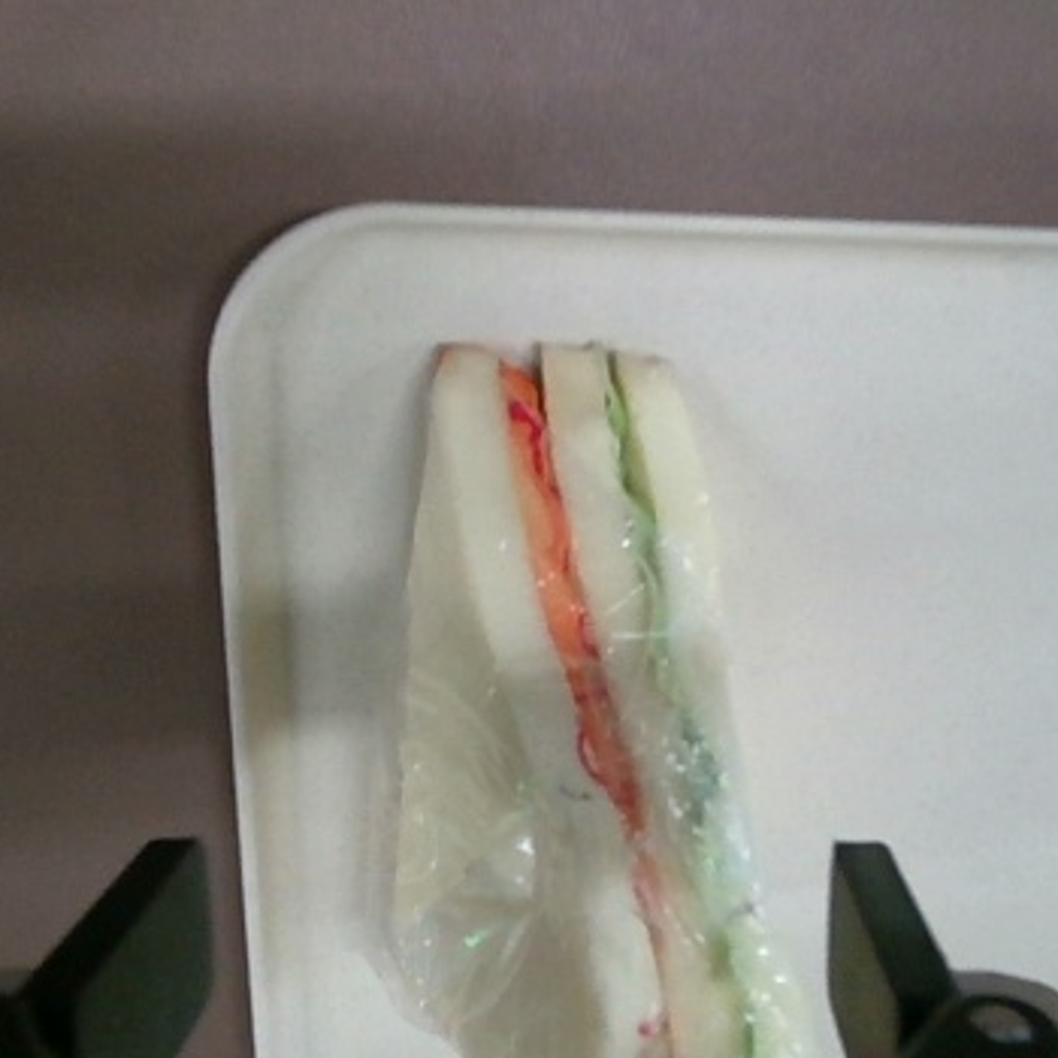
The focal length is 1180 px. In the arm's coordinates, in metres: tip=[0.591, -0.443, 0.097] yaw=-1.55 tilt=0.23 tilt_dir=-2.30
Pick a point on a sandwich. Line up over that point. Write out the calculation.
Sandwich: at (593, 793)
Where the gripper would land: (501, 715)
Offset right in the image ≈ 0.014 m
Offset up in the image ≈ -0.009 m
Image right, in the arm's axes = (cos(yaw), sin(yaw)) = (cos(-1.55), sin(-1.55)) = (0.021, -1.000)
Image up, in the arm's axes = (-sin(yaw), cos(yaw)) = (1.000, 0.021)
Move = offset right × image right + offset up × image up = 0.014 × (0.021, -1.000) + (-0.009) × (1.000, 0.021) = (-0.009, -0.014) m
Target = tip + move = (0.591, -0.443) + (-0.009, -0.014) = (0.582, -0.457) m
Length of the move = √((-0.009)² + (-0.014)²) = 0.017 m
Already lined up (within 0.02 m)? 0.017 < 0.02, so yes
